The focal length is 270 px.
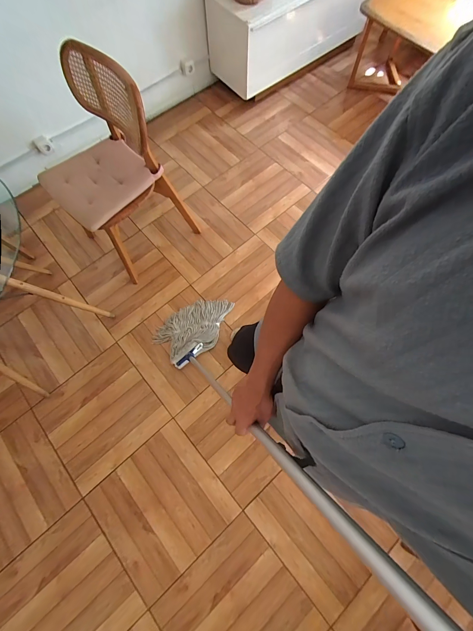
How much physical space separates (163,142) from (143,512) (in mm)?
2099

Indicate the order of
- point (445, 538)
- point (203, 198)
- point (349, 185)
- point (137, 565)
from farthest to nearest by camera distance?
point (203, 198) → point (137, 565) → point (349, 185) → point (445, 538)

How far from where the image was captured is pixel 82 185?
115.1cm

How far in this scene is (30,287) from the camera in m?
1.038

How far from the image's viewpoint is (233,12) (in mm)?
1457

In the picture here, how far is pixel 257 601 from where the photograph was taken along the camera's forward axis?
3.484ft

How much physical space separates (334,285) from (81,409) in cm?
139.1

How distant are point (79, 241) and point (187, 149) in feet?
3.068

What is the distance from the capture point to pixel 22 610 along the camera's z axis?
106.8 cm

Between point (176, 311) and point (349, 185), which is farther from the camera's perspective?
point (176, 311)

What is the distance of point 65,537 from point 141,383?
0.680 meters

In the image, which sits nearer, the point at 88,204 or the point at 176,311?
the point at 88,204

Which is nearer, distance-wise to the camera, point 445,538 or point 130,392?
point 445,538

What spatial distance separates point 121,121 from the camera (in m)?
1.037

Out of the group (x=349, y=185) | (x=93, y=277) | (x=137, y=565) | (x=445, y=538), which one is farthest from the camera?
(x=93, y=277)

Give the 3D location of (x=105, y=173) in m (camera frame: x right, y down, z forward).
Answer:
(-0.570, -0.618, 1.173)

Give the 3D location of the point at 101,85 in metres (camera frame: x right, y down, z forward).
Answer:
(-0.495, -0.845, 0.993)

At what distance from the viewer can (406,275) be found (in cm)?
16.7

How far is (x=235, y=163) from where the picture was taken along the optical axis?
1825mm

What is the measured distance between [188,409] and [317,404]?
3.673 feet

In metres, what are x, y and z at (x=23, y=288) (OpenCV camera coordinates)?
(-0.806, -0.104, 1.022)

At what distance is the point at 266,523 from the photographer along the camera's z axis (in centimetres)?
114.5

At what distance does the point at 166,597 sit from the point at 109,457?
1.920 feet
